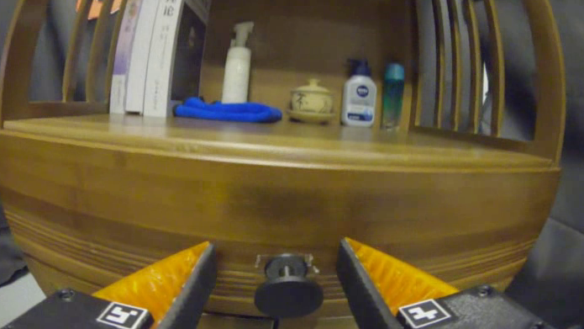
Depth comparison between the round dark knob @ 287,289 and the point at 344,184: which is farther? The point at 344,184
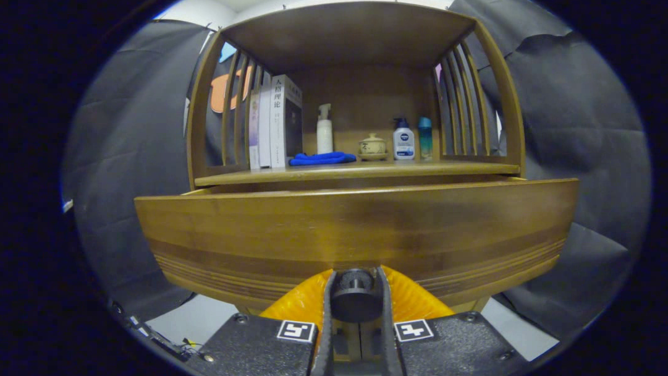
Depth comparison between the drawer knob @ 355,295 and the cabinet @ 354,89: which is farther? The cabinet
